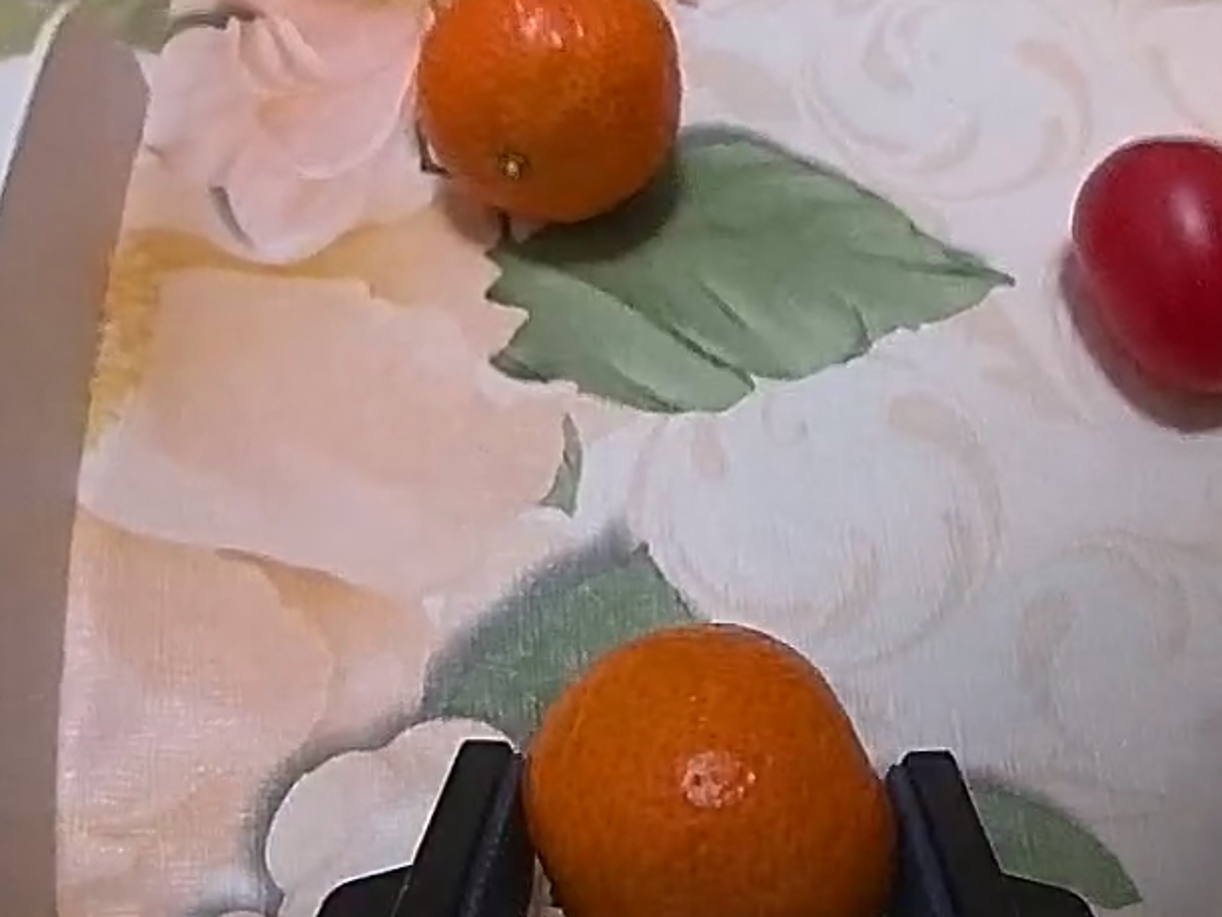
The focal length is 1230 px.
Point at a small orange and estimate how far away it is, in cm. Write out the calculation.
Location: (546, 70)
Opposite edges: (418, 90), (679, 90)
Apparent size = 679 - 418 = 261 px
Real size ≈ 3.4 cm
Distance = focal length * real size / apparent size = 1230 * 3.4 / 261 = 16.0 cm
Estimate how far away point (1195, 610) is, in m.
0.148
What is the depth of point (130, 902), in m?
0.127
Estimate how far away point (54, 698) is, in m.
0.133
